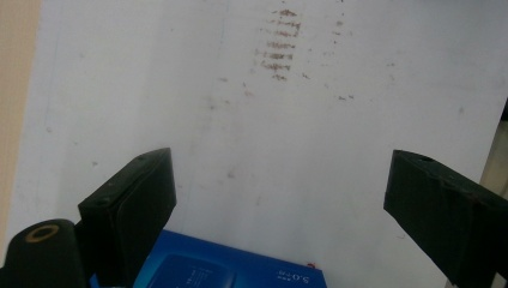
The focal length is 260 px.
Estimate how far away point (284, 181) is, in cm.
27.6
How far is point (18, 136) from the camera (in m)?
0.288
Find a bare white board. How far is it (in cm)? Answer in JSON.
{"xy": [283, 89], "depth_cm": 26.9}
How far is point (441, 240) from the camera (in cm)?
6.8
